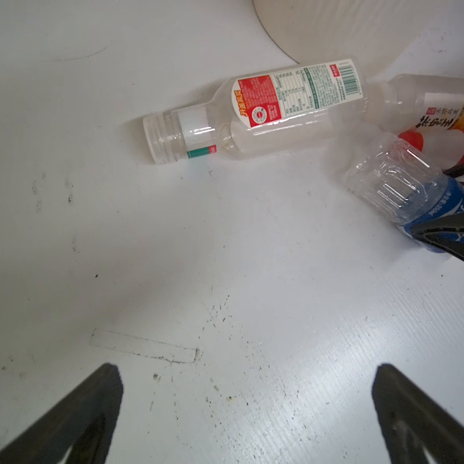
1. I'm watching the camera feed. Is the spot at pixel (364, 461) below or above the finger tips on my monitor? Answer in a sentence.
The spot at pixel (364, 461) appears below the finger tips in the 2D image.
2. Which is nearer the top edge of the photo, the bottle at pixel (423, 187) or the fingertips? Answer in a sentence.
The bottle at pixel (423, 187) is nearer the top of the photo than the fingertips.
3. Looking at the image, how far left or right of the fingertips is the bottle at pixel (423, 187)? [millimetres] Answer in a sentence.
Compared with the fingertips, the bottle at pixel (423, 187) sits off to the side by 177 millimetres right.
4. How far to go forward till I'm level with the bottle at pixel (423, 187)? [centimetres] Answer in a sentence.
Moving straight along its axis, the tool tip reaches the level of the bottle at pixel (423, 187) after 18.5 centimetres.
